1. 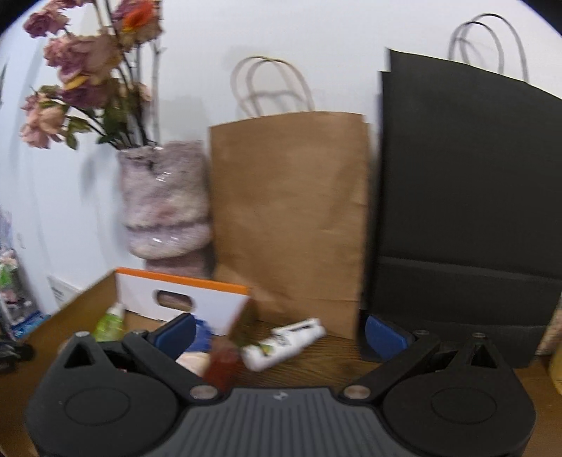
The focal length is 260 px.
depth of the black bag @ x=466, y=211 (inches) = 7.9
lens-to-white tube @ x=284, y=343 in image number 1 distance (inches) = 11.0
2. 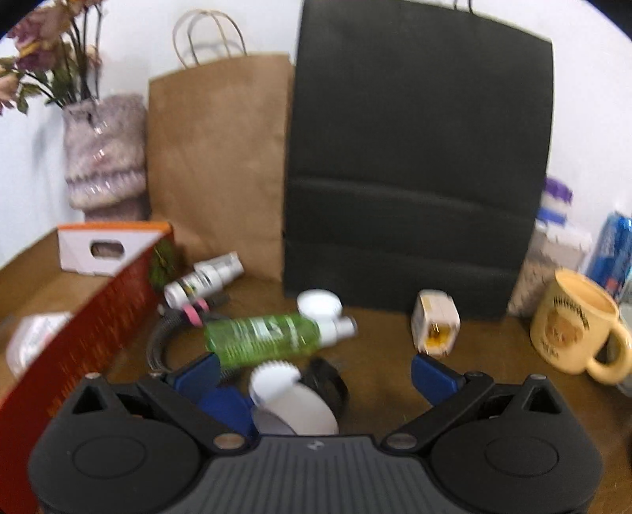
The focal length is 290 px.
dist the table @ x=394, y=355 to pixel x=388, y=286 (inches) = 3.1
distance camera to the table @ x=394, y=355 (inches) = 10.0
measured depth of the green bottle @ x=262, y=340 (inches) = 8.4
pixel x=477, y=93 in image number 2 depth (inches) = 7.8
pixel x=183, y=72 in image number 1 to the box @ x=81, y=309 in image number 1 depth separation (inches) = 2.5
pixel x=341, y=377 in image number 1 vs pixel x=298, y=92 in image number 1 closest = pixel x=341, y=377 in image number 1
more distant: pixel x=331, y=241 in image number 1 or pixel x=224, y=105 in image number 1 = pixel x=224, y=105 in image number 1
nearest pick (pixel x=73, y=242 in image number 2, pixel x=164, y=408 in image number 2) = pixel x=164, y=408 in image number 2
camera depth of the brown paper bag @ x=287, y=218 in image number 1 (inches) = 12.1
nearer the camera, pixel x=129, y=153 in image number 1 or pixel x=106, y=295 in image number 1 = pixel x=129, y=153 in image number 1
